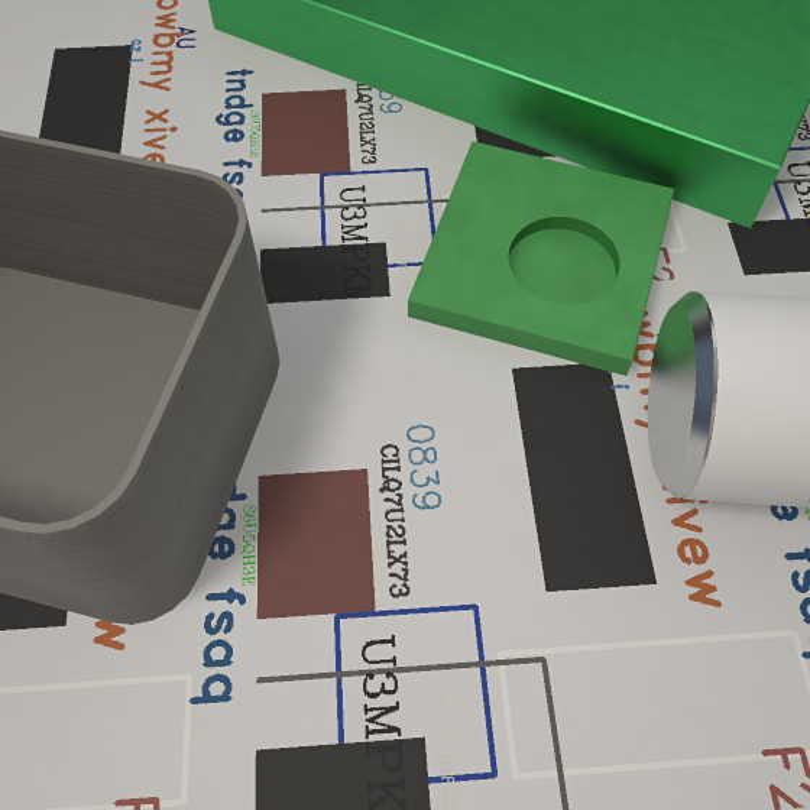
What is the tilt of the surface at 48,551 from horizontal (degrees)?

90

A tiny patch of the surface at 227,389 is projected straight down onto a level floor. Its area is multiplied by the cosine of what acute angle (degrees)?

90

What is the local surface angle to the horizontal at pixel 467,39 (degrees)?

0

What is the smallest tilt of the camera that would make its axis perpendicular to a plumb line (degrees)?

60

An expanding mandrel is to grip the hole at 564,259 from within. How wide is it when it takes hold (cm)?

4.2

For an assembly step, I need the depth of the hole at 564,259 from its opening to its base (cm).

0.7

